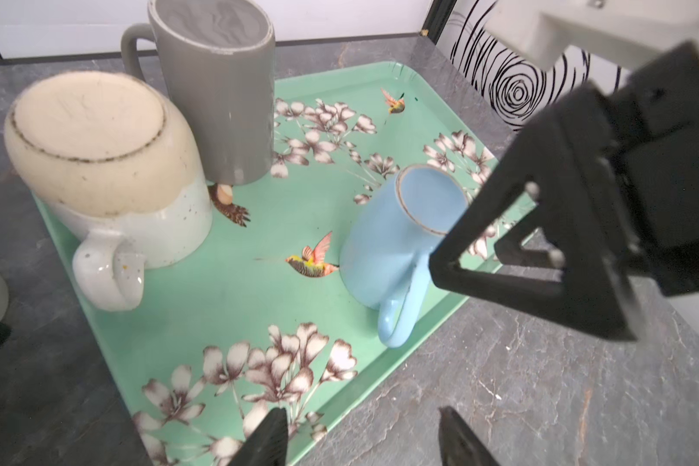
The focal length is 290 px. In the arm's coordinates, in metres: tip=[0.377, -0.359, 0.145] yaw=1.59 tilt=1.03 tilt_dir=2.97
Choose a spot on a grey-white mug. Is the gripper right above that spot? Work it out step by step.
Grey-white mug: at (209, 30)
Going straight down, the gripper lands at: (303, 429)
Error right in the image ≈ -0.097 m
Error up in the image ≈ 0.208 m
Image right, in the arm's axes = (cos(yaw), sin(yaw)) = (cos(1.59), sin(1.59)) = (-0.019, 1.000)
Image up, in the arm's axes = (-sin(yaw), cos(yaw)) = (-1.000, -0.019)
Move = error right · image right + error up · image up = -0.097 · (-0.019, 1.000) + 0.208 · (-1.000, -0.019) = (-0.206, -0.101) m
New position = tip + move = (0.377, -0.359) + (-0.206, -0.101) = (0.171, -0.460) m
Distance to move = √((-0.206)² + (-0.101)²) = 0.229 m
Lined up (within 0.02 m)? 0.229 ≥ 0.02, so no
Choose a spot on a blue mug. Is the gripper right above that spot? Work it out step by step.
Blue mug: at (416, 207)
Going straight down, the gripper lands at: (303, 429)
Error right in the image ≈ 0.049 m
Error up in the image ≈ 0.118 m
Image right, in the arm's axes = (cos(yaw), sin(yaw)) = (cos(1.59), sin(1.59)) = (-0.019, 1.000)
Image up, in the arm's axes = (-sin(yaw), cos(yaw)) = (-1.000, -0.019)
Move = error right · image right + error up · image up = 0.049 · (-0.019, 1.000) + 0.118 · (-1.000, -0.019) = (-0.119, 0.047) m
New position = tip + move = (0.377, -0.359) + (-0.119, 0.047) = (0.258, -0.312) m
Distance to move = √((-0.119)² + 0.047²) = 0.128 m
Lined up (within 0.02 m)? 0.128 ≥ 0.02, so no
